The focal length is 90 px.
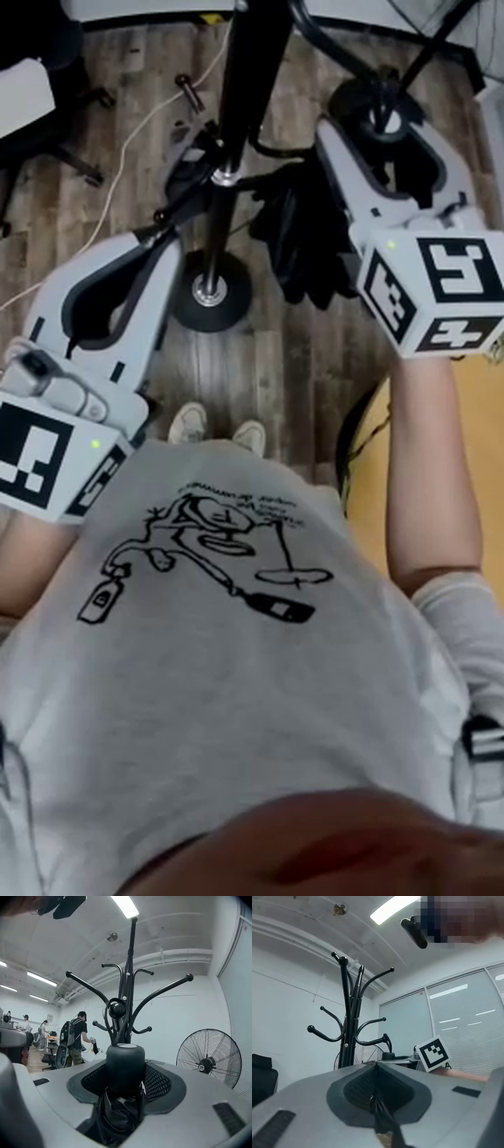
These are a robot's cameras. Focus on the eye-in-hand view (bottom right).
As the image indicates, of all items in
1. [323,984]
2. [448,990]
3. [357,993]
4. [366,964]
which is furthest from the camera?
[366,964]

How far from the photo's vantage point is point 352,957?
68.96 inches

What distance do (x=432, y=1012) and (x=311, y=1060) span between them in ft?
6.64

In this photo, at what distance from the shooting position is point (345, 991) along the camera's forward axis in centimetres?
20.9

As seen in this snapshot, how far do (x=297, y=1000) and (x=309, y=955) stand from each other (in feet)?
3.38

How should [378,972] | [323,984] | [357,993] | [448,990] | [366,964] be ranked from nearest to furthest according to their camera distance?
[357,993]
[448,990]
[323,984]
[366,964]
[378,972]

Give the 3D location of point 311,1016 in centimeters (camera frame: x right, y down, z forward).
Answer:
(-108.8, -9.4, 119.4)

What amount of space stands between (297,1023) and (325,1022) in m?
0.47

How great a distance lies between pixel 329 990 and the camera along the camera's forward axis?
1495 mm

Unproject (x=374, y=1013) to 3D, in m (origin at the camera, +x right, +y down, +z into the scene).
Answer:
(-0.084, -0.212, 2.115)

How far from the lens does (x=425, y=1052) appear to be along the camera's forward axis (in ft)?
0.57

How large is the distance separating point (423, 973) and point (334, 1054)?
225.6cm

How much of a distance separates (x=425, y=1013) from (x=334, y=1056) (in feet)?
5.59

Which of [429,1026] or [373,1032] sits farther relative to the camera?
[373,1032]

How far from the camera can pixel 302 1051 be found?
39.54 inches

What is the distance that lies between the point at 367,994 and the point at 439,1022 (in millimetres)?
1808

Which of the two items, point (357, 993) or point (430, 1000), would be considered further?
point (430, 1000)

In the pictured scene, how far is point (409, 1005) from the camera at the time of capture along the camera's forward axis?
4.999ft

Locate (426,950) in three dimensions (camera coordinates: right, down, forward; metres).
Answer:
(1.137, -1.644, 1.494)

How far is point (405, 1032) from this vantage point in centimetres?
143.2

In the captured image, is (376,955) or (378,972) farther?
(378,972)

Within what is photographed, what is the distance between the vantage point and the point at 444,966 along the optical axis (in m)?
1.18

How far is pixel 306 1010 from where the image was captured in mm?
1148
